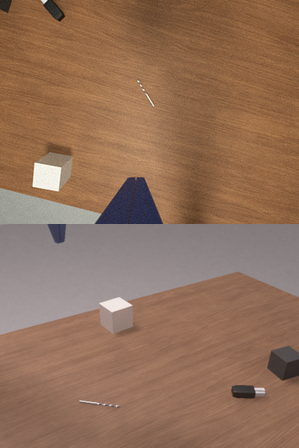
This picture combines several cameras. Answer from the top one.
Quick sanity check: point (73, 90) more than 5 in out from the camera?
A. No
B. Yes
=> B
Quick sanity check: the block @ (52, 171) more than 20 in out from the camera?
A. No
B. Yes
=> A
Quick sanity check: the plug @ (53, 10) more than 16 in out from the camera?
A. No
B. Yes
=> A
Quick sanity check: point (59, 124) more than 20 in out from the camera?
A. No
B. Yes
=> A
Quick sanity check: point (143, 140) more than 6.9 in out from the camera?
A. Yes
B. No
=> A
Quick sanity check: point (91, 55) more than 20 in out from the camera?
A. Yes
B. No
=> B
